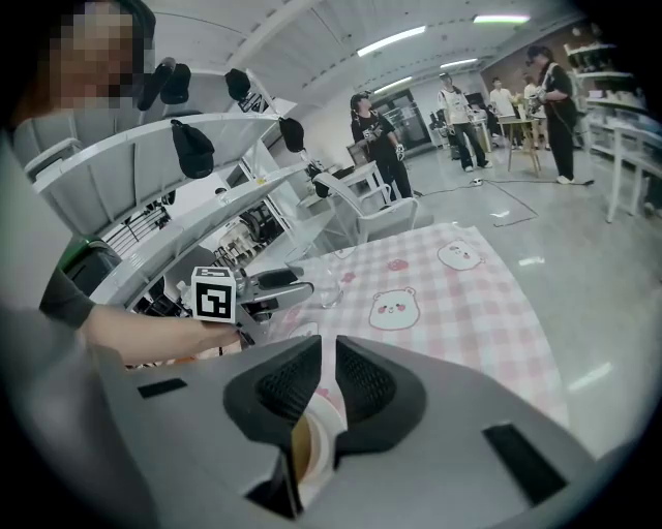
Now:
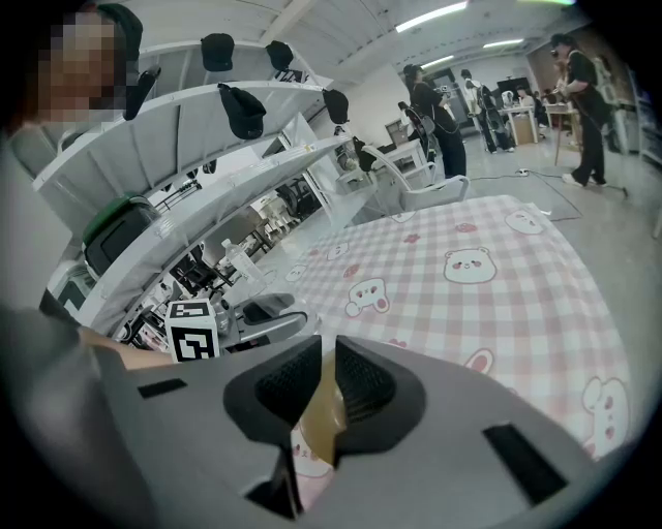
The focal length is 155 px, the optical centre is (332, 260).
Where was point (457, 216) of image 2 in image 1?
[392, 251]
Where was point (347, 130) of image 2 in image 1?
[303, 158]
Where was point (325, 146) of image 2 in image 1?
[279, 177]
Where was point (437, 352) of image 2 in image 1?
hidden
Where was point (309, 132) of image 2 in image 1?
[269, 159]
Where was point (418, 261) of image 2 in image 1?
[349, 304]
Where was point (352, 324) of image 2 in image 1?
hidden
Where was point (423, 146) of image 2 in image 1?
[378, 168]
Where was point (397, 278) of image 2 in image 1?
[330, 322]
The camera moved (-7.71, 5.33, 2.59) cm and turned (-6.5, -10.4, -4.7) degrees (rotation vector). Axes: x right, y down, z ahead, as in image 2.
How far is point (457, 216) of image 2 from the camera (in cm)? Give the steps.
Same point in image 1: (392, 251)
Lens distortion: too large to triangulate
Estimated depth ≈ 28.5 cm
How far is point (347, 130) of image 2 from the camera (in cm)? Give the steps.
Same point in image 1: (303, 158)
Lens distortion: too large to triangulate
Estimated depth ≈ 94.7 cm
